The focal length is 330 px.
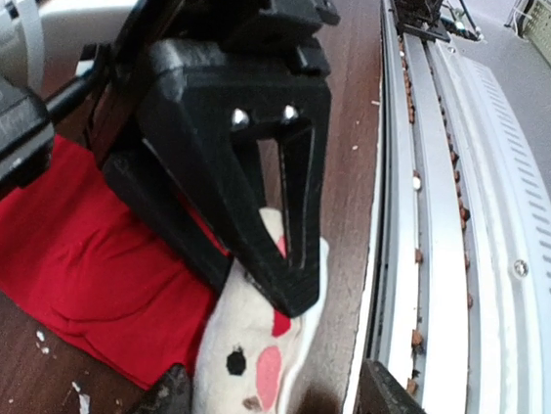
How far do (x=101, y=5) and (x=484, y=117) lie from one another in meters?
0.279

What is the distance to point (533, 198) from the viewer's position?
0.180m

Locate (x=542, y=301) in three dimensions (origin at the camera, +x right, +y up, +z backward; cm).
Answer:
(14.6, -5.1, -13.3)

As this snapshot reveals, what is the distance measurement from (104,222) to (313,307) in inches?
3.84

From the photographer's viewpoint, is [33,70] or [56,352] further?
[56,352]

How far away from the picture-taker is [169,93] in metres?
0.070

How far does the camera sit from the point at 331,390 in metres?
0.110

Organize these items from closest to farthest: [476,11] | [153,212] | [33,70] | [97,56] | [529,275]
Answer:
[33,70] → [97,56] → [153,212] → [529,275] → [476,11]

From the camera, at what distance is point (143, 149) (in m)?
0.109

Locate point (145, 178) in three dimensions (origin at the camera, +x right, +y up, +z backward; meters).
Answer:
(-0.045, 0.010, -0.107)

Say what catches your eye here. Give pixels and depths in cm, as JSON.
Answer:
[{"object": "metal rail", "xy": [454, 210], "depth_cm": 17.0}]

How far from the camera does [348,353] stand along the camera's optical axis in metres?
0.119

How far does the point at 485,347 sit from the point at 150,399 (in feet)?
0.458

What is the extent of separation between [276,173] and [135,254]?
84 mm

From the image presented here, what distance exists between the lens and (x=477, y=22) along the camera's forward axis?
1.431 feet

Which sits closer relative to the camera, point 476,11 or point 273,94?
point 273,94

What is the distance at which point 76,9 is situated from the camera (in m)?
0.063

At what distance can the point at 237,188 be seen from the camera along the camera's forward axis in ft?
0.278
